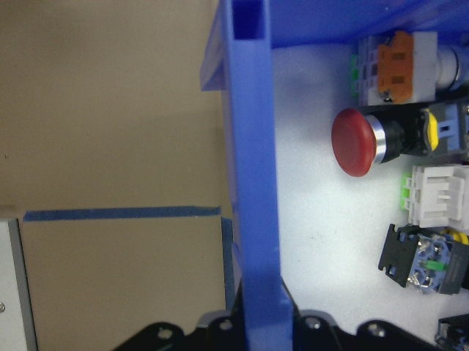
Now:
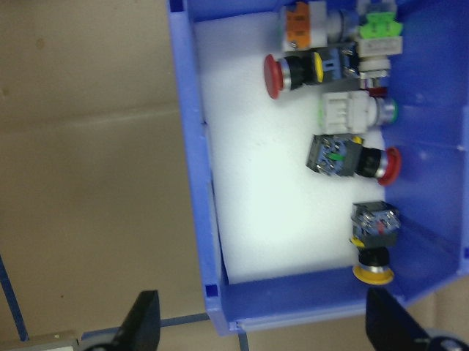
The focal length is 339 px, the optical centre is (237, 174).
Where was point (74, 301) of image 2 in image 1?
[18, 163]
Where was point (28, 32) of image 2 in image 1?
out of view
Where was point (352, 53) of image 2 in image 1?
out of view
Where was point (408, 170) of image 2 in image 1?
out of view
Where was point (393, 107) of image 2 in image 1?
out of view
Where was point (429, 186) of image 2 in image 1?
out of view
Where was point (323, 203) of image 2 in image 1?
hidden
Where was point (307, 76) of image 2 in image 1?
moved
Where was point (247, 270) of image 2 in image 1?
hidden
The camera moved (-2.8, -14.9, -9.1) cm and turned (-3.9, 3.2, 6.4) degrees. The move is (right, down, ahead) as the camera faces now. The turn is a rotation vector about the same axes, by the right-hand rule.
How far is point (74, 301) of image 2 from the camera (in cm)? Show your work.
In image 1: (18, 163)
Lens distortion: small
Corrected for the turn = (18, 163) rotated by (3.9, -3.2, -6.4) degrees = (-12, 166)
Disparity in y = 166 - 301 = -135 px
Pixels from centre = 166 - 174 = -8 px
Depth = (focal length * move down - pixels from centre * move ahead) / disparity = (339 * (-14.9) - (-8) * (-9.1)) / (-135) = (-5051.1 - 72.8) / (-135) = -5123.9 / (-135) = 38.0 cm
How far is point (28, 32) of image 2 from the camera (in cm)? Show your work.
In image 1: out of view, so can't triangulate
Depth ~ 31.4 cm
